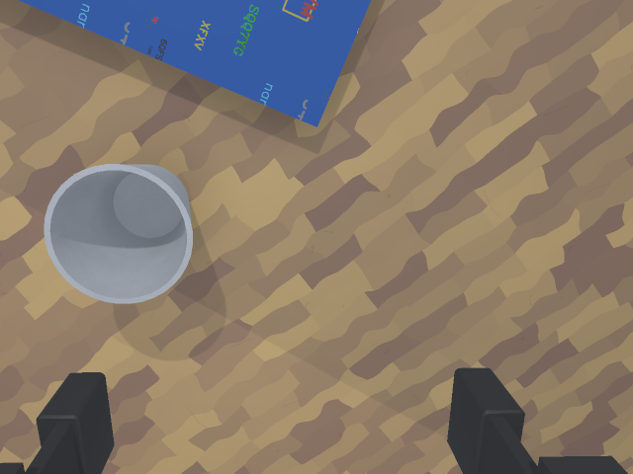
| the spot at pixel (404, 8) ↔ the cup at (120, 231) distance | 224 millimeters |
| the spot at pixel (416, 369) ↔ the spot at pixel (309, 369) distance | 82 millimeters |
| the spot at pixel (157, 395) ↔ the spot at pixel (254, 161) distance | 188 millimeters |
| the spot at pixel (413, 88) ↔ the spot at pixel (488, 74) distance | 48 millimeters |
| camera-to-spot at pixel (416, 369) distance | 372 millimeters |
